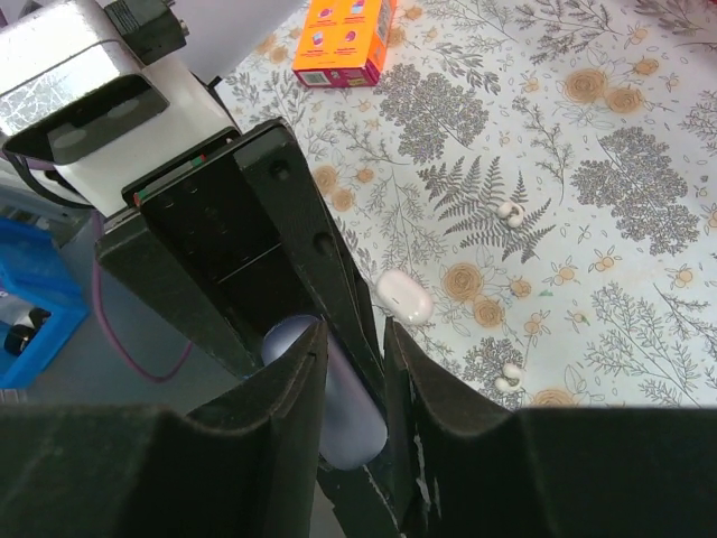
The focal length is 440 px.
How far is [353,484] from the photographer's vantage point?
1.473 feet

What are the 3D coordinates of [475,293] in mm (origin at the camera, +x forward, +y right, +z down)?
(444, 118, 19)

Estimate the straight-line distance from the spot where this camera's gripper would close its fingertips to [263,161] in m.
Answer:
0.066

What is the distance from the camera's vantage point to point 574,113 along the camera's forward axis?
17.56 inches

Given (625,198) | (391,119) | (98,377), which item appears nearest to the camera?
(625,198)

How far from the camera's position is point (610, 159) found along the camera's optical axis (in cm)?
42.3

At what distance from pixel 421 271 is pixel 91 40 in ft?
1.276

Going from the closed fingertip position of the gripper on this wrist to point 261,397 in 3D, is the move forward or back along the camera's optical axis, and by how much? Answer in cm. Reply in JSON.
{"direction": "back", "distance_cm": 6.7}

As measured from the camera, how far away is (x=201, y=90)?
0.520 ft

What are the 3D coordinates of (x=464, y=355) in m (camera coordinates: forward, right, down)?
(0.435, 0.104, 0.081)

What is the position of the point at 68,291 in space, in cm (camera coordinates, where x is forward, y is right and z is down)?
(64.7, -43.0, 2.7)

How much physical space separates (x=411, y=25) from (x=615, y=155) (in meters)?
0.295

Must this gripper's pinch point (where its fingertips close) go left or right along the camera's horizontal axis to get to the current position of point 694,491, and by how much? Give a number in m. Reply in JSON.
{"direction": "right", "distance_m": 0.024}

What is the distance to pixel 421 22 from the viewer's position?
542 mm

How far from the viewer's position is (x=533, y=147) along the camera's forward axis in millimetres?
454

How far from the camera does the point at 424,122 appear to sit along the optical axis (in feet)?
1.670

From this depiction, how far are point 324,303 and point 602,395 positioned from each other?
0.324 metres

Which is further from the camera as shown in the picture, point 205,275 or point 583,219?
point 583,219

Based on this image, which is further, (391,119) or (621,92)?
(391,119)

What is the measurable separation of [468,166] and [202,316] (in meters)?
0.382

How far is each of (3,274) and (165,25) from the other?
2.019 feet

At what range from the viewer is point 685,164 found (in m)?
0.398

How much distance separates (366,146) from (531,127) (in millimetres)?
186

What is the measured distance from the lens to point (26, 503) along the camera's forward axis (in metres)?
0.029

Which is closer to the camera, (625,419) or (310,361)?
(625,419)

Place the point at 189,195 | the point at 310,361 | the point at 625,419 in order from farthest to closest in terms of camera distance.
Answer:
the point at 189,195 > the point at 310,361 > the point at 625,419

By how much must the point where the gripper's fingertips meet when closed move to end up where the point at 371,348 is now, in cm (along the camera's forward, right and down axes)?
(2.8, 0.6, 1.1)
